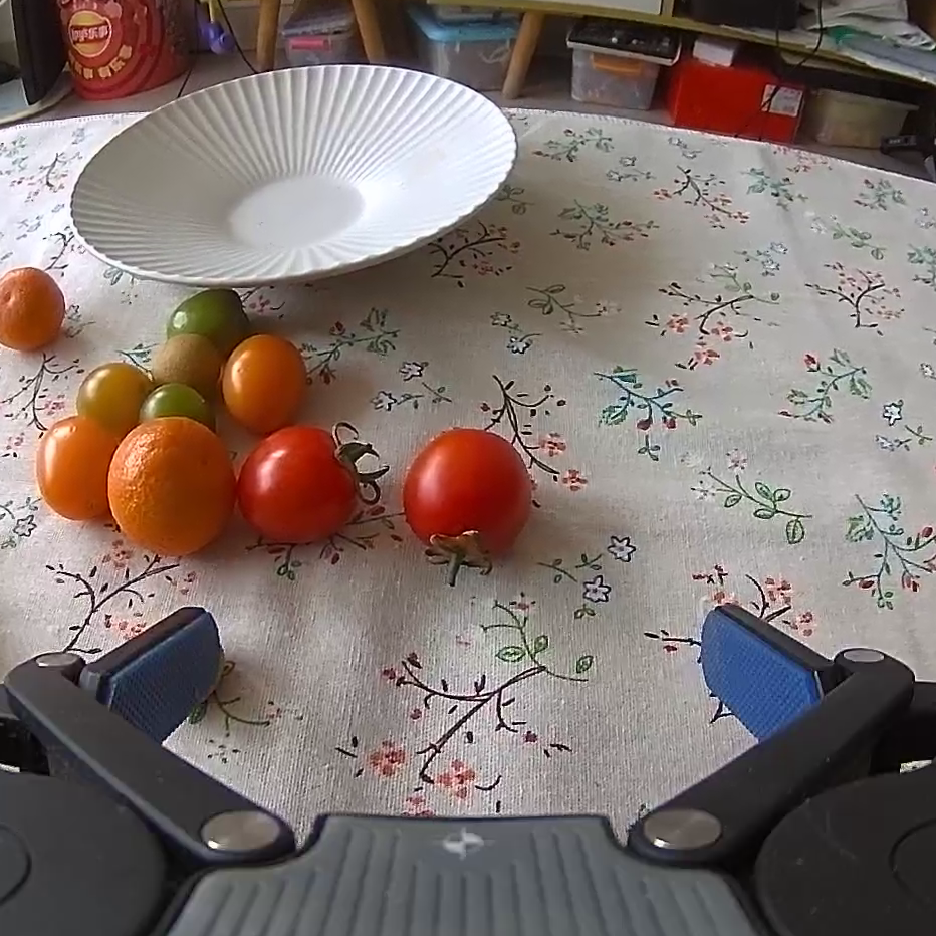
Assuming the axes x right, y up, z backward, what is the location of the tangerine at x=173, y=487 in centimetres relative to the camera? [-8.2, -1.4, -20.4]
